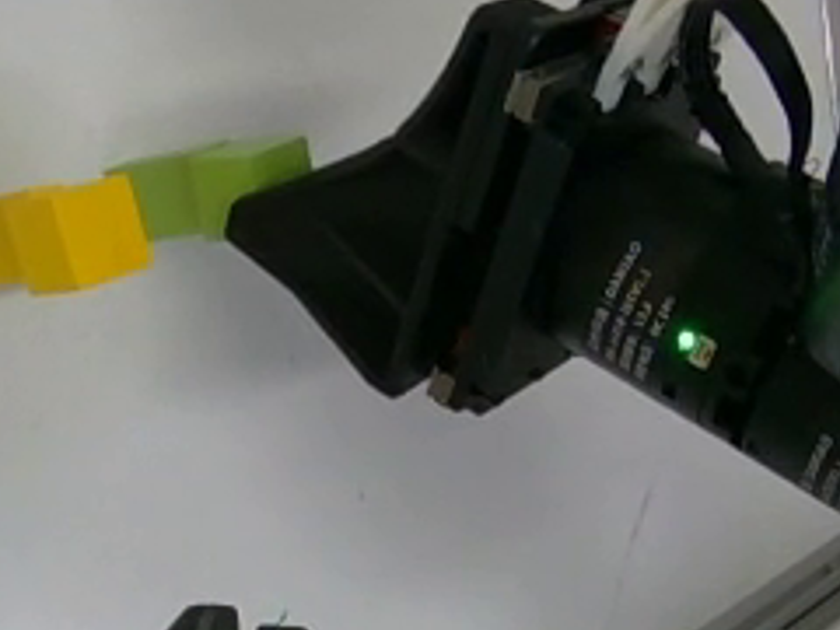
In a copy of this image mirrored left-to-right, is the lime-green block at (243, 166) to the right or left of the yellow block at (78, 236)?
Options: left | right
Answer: left
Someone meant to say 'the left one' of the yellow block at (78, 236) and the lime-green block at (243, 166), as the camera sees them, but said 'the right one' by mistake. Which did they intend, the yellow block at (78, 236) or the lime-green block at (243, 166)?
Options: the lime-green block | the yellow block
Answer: the yellow block
